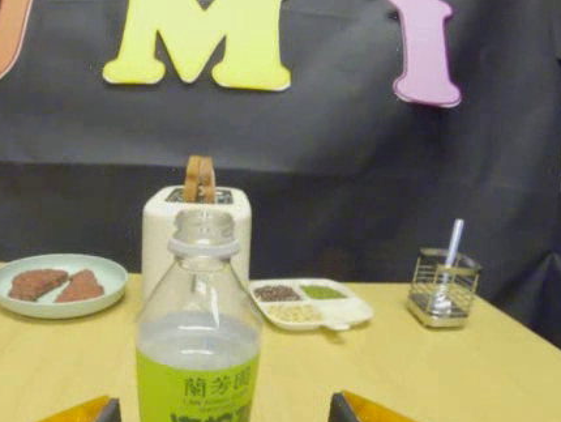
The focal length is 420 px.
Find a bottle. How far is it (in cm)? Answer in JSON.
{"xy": [200, 318], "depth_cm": 17.6}
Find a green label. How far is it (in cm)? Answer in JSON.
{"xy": [193, 400], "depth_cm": 17.1}
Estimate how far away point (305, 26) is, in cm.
66.9
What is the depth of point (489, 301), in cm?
78.3
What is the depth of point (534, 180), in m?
0.728
